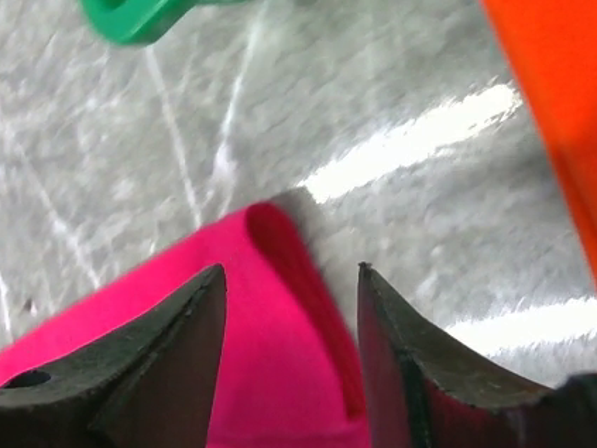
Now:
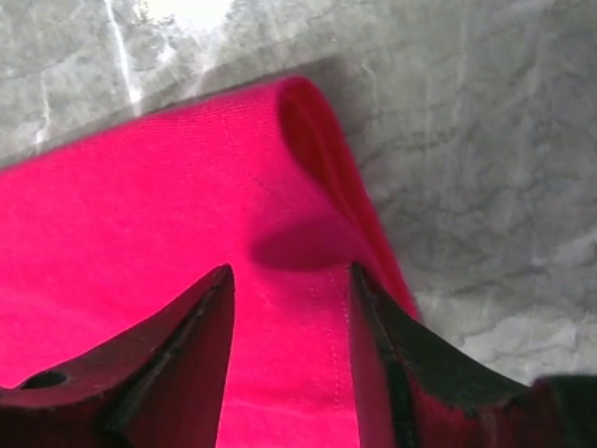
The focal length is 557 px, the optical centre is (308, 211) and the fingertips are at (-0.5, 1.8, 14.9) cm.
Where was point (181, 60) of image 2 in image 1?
[216, 195]
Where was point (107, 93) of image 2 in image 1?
[185, 217]
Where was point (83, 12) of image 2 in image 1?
[172, 174]
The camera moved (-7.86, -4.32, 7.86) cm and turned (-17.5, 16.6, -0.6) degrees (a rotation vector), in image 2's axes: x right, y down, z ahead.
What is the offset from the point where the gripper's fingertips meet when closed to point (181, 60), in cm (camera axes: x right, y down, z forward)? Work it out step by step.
Match in image 1: (216, 195)
Lens distortion: small
With the camera's turn undone = (216, 195) rotated by (17.5, -16.6, 0.6) degrees = (24, 3)
Disparity in x = 24 − 181 = -157 px
Pixels from centre = 24 − 308 = -284 px
Depth = (focal length × move right − pixels from centre × move ahead) / disparity = (557 × (-7.86) − (-284) × 7.86) / (-157) = (-4378.02 − (-2232.24)) / (-157) = -2145.78 / (-157) = 13.7 cm
Right of the camera = (x − centre x) × depth / focal length = (181 − 308) × 13.7 / 557 = -3.1 cm
Down from the camera = (y − centre y) × depth / focal length = (60 − 211) × 13.7 / 557 = -3.7 cm
From the fingertips = (right, down, depth) − fingertips = (-3.1, -3.7, 13.7) − (-0.5, 1.8, 14.9) = (-2.6, -5.5, -1.2) cm
Between the fingers? no
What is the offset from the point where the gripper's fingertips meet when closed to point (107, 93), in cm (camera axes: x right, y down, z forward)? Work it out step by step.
Match in image 1: (185, 217)
Lens distortion: small
With the camera's turn undone = (185, 217) rotated by (17.5, -16.6, 0.6) degrees = (-13, 28)
Disparity in x = -13 − 107 = -120 px
Pixels from centre = -13 − 308 = -321 px
Depth = (focal length × move right − pixels from centre × move ahead) / disparity = (557 × (-7.86) − (-321) × 7.86) / (-120) = (-4378.02 − (-2523.06)) / (-120) = -1854.96 / (-120) = 15.5 cm
Right of the camera = (x − centre x) × depth / focal length = (107 − 308) × 15.5 / 557 = -5.6 cm
Down from the camera = (y − centre y) × depth / focal length = (93 − 211) × 15.5 / 557 = -3.3 cm
From the fingertips = (right, down, depth) − fingertips = (-5.6, -3.3, 15.5) − (-0.5, 1.8, 14.9) = (-5.1, -5.1, 0.6) cm
Between the fingers? no
